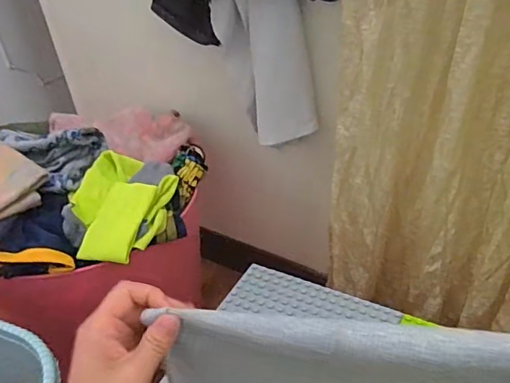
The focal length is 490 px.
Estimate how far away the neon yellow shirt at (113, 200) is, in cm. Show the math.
Edge pixels: (63, 211), (168, 211)
Actual size ≈ 16.5 cm
Size in the image = 168 - 63 = 105 px
Depth = focal length * actual size / size in the image = 490 * 16.5 / 105 = 77.0 cm
